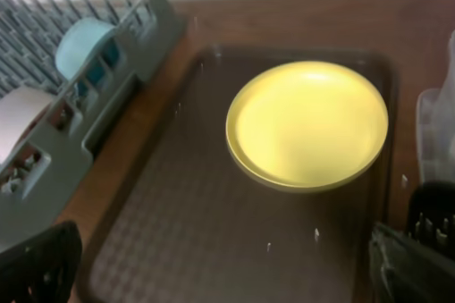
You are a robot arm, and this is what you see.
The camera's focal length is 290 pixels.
1. To get the tray at <211, 239> to the plate at <307, 116>, which way does it have to go in the frame: down or up?
up
2. Keeping the tray at <211, 239> where it is, which way must the plate at <307, 116> be moved to reach it, right or left?
left
3. Does pushing the gripper 37 cm ahead make its fingertips overshoot the plate at <307, 116>? Reply YES or NO.
YES
